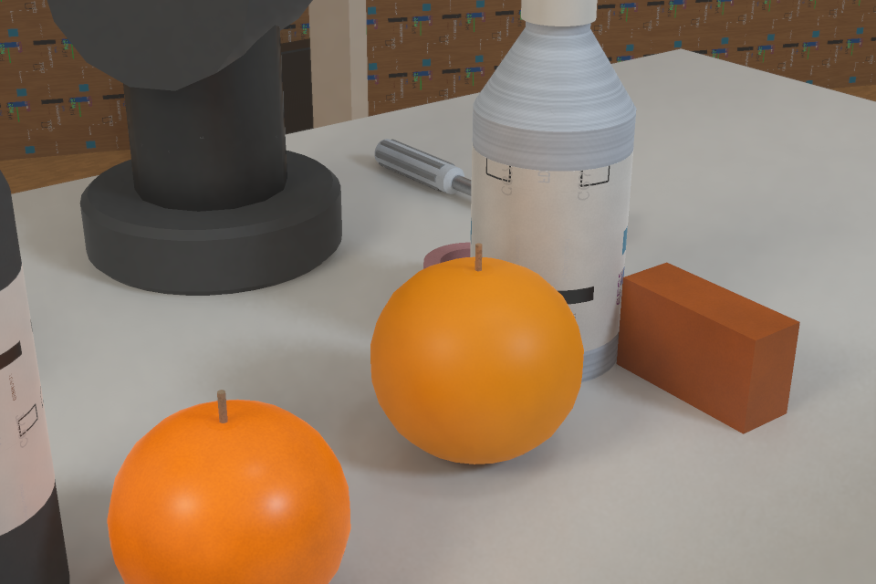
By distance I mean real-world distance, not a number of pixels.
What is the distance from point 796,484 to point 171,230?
1.020 feet

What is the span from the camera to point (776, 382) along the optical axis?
498 millimetres

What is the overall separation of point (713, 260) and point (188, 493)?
37.5 cm

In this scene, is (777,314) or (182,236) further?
(182,236)

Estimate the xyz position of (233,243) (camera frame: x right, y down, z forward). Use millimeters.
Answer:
(-99, -24, 597)

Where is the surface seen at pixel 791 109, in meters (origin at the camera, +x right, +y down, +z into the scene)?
(0.255, -0.132, 0.894)

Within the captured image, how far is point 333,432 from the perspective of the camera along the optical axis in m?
0.50

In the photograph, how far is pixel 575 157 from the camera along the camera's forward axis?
487mm

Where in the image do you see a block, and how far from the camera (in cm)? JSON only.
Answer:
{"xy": [707, 346], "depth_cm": 50.0}

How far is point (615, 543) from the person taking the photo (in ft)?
1.42

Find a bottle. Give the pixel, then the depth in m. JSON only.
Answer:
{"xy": [557, 168], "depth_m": 0.488}

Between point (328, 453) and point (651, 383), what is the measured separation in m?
0.20

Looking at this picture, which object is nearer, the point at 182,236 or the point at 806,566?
the point at 806,566

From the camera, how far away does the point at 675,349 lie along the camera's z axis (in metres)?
0.52

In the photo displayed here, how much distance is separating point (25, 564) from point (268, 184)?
290 mm

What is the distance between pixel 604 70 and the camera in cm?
49.3

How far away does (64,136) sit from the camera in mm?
3202

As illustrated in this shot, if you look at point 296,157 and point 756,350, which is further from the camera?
point 296,157

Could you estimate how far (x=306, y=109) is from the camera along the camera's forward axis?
3180 mm
